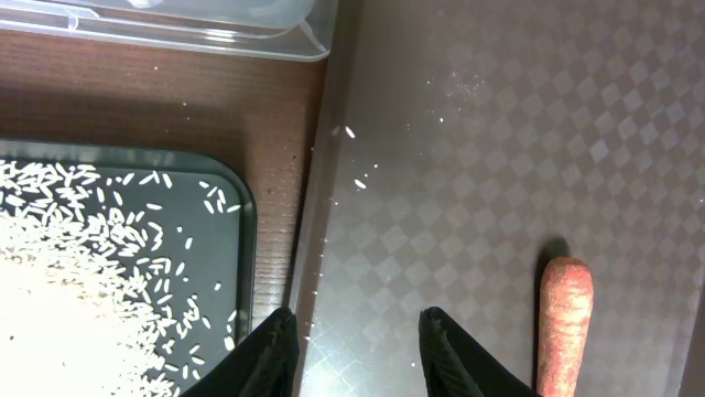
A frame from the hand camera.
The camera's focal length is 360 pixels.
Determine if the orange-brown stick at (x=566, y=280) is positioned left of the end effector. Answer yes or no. no
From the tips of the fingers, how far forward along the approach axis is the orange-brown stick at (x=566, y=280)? Looks like 9.3 centimeters.
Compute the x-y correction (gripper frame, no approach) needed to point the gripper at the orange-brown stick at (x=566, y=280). It's 12.3 centimeters to the right and 6.0 centimeters down.
